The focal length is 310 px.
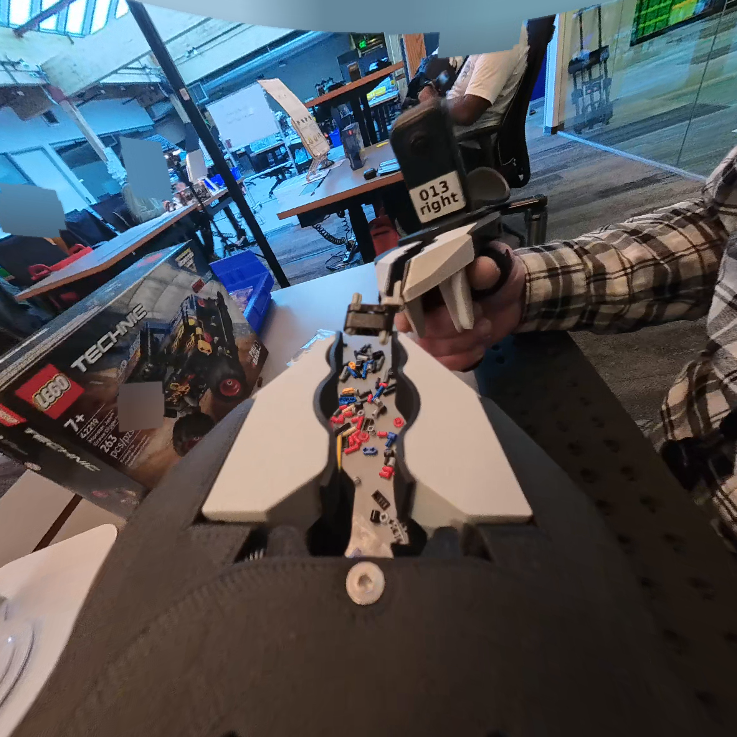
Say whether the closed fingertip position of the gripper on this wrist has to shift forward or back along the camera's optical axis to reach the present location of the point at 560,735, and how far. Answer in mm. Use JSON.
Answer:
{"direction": "back", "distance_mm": 115}

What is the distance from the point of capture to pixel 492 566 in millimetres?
51

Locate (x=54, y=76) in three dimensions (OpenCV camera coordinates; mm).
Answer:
(-4925, -4576, 4853)

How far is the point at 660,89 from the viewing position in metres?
2.987

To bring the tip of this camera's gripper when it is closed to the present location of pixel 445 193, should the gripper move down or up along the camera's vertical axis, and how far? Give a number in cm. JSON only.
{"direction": "up", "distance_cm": 12.7}

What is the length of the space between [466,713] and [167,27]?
7.132 metres

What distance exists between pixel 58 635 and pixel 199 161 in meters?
3.633

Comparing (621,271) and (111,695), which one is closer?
(111,695)

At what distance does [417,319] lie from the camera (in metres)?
0.207

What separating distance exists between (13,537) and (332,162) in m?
2.485

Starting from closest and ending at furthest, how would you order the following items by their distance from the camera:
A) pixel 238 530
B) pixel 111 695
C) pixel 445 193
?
pixel 111 695
pixel 238 530
pixel 445 193

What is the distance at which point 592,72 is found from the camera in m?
3.208

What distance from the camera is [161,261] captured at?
338 millimetres

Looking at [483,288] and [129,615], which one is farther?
[483,288]

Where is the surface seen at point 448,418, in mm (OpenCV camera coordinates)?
(22, 14, 87)

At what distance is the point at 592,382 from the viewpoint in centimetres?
26.4

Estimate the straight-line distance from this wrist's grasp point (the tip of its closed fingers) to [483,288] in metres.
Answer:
0.095

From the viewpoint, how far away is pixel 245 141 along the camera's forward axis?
15.199 ft

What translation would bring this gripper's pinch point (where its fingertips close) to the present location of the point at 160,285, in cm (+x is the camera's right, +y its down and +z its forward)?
(-22.0, -7.2, 17.5)

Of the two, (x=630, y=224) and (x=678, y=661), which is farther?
(x=630, y=224)

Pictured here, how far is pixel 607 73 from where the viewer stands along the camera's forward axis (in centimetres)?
318.5

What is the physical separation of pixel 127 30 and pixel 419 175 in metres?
7.400

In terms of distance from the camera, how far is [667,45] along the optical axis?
11.079 ft

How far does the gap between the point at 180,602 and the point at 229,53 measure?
7205mm

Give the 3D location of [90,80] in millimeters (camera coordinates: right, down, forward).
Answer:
(-4412, -4576, 4905)

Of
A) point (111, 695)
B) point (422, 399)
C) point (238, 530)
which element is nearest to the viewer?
point (111, 695)

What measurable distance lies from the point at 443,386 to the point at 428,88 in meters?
2.324
